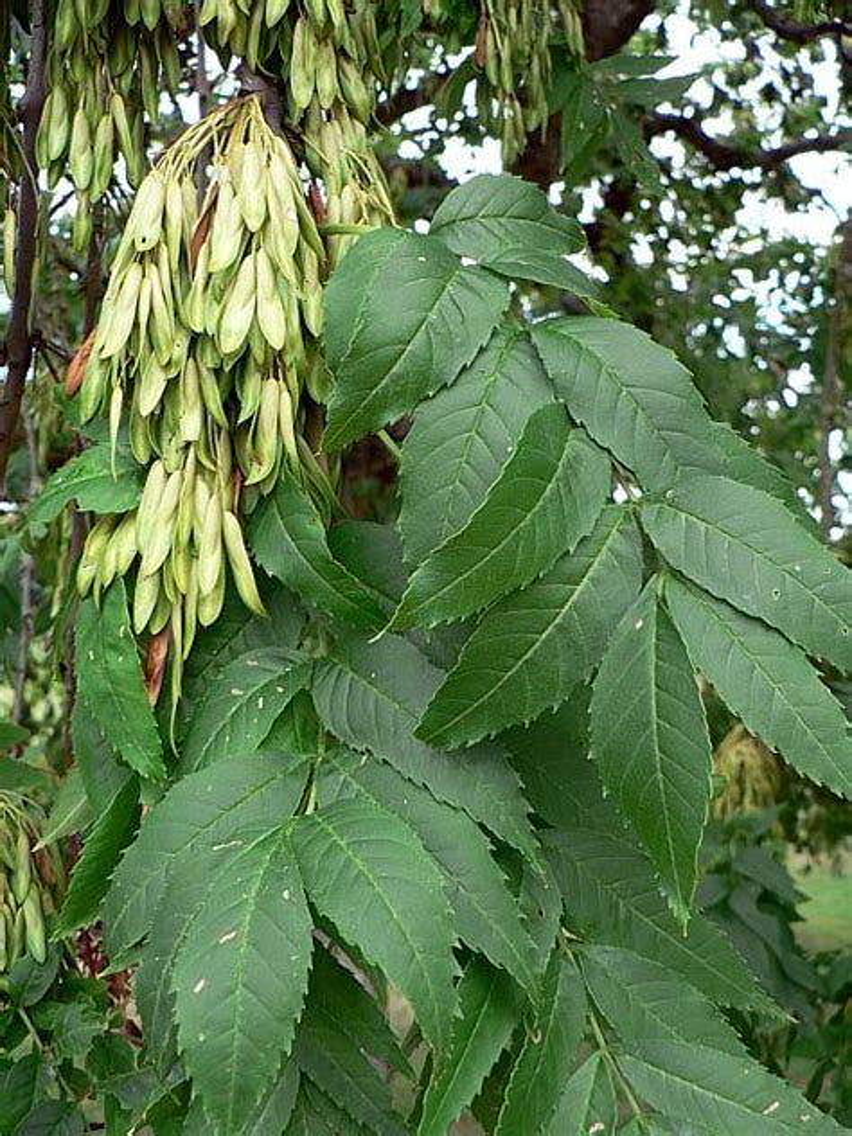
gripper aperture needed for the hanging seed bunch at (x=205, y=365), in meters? 0.069m
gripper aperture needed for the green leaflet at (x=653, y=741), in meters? 0.030m
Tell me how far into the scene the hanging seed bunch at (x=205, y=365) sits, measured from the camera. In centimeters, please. 62.8cm
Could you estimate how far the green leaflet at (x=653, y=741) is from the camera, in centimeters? 58.0cm
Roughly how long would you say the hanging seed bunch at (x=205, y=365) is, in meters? 0.168m
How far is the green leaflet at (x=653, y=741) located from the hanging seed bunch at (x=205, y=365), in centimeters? 16.4cm
